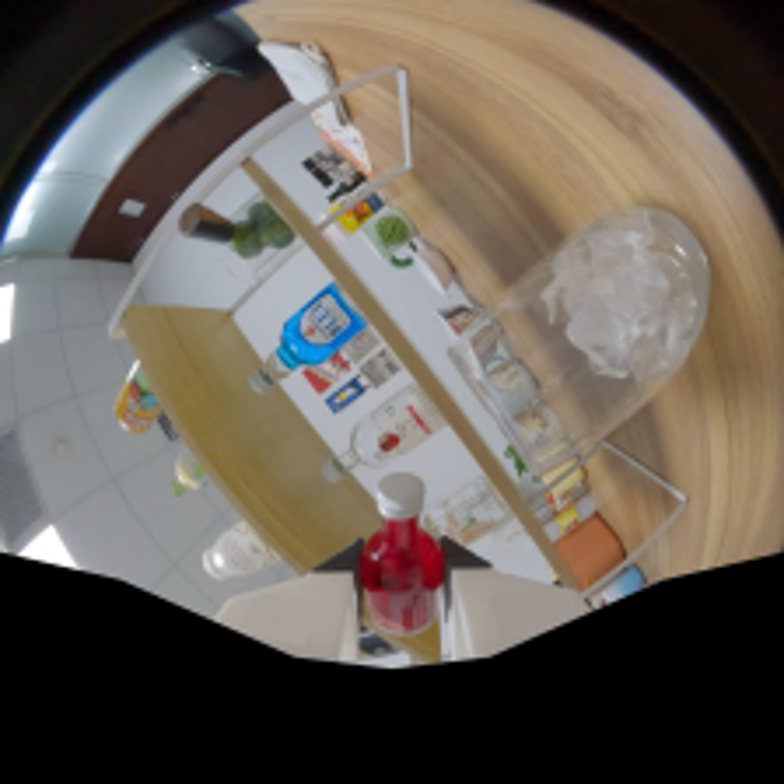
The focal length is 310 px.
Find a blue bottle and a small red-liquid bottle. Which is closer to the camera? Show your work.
Blue bottle: at (327, 323), depth ≈ 18.6 cm
Small red-liquid bottle: at (400, 568), depth ≈ 10.1 cm
Comparison: 10.1 < 18.6
Closer: small red-liquid bottle
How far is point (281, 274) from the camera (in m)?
1.957
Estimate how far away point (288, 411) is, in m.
0.362
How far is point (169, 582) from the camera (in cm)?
102.6
